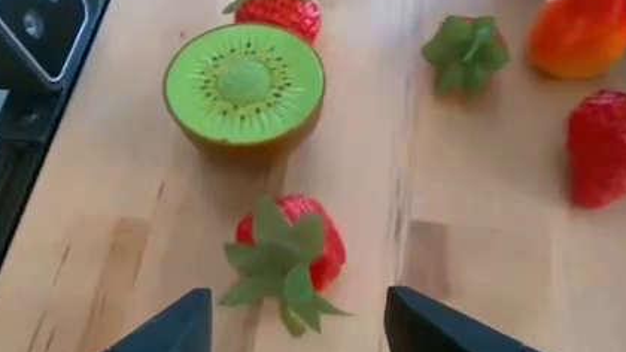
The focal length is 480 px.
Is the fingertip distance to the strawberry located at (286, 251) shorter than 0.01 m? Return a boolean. false
